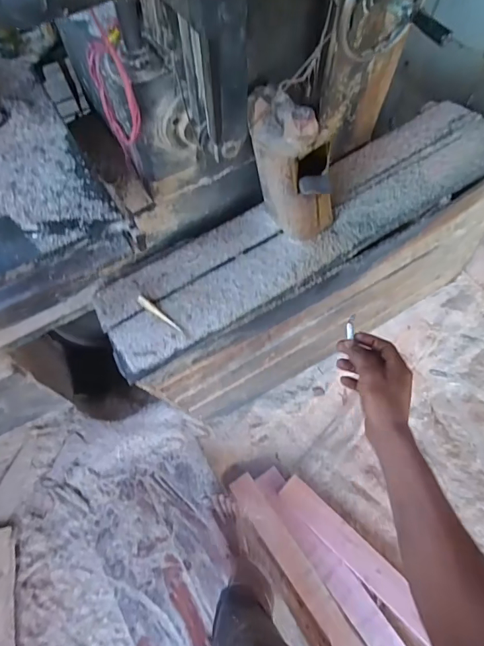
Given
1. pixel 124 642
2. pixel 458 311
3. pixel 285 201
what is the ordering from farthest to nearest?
1. pixel 458 311
2. pixel 124 642
3. pixel 285 201

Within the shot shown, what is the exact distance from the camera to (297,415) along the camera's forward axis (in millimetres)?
1541

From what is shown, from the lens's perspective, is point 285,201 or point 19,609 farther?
point 19,609

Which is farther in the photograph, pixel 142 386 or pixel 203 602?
pixel 203 602

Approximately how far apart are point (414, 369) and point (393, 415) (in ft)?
4.029

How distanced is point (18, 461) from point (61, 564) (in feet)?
1.108

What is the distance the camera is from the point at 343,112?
94.4 cm

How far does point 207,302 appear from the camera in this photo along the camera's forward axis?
935mm

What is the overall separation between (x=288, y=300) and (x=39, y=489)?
0.995 metres

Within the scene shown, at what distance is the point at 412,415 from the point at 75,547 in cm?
124.0

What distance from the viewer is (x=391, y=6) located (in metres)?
0.611

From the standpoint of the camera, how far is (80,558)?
48.50 inches

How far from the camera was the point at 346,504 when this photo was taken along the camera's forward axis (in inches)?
56.26

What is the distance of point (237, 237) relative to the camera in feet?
3.330

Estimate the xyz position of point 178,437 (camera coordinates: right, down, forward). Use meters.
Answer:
(-0.213, 0.381, 1.366)

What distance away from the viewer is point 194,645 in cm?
112.9

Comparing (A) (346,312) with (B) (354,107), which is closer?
(B) (354,107)

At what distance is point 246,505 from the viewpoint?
1.336 meters

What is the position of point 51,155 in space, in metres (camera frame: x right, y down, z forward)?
(-0.386, -0.339, 0.828)

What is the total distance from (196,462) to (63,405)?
0.479 metres

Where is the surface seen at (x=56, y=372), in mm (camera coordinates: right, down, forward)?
(-669, 180, 1476)

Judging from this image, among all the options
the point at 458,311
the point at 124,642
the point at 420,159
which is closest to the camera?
the point at 420,159

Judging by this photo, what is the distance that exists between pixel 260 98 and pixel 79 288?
628 millimetres
